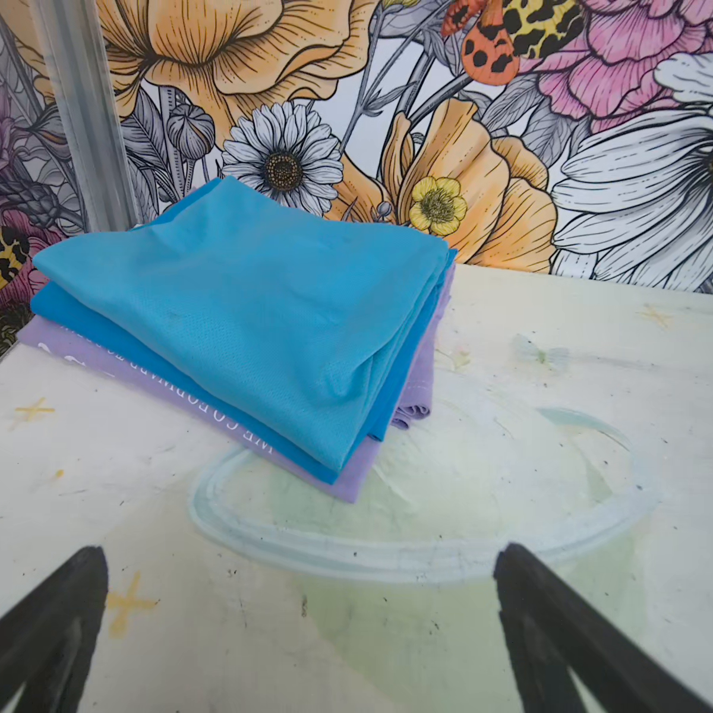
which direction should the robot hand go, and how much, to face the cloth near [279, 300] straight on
left by 1.1 centimeters and up by 0.2 centimeters

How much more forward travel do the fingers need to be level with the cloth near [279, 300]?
16.3 centimeters

